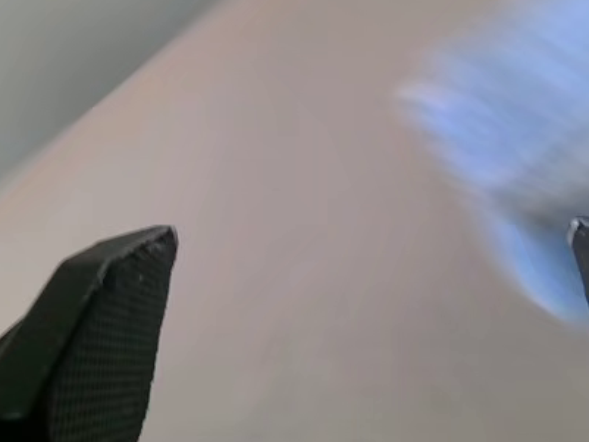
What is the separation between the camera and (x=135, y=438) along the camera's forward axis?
85 millimetres

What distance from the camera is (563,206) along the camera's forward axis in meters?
0.176

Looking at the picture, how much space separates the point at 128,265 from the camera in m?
0.081

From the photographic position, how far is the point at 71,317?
67mm

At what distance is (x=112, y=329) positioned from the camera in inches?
2.95

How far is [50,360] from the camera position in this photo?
0.062 meters

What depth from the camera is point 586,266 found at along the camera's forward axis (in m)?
0.096

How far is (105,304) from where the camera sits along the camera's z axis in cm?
7.3
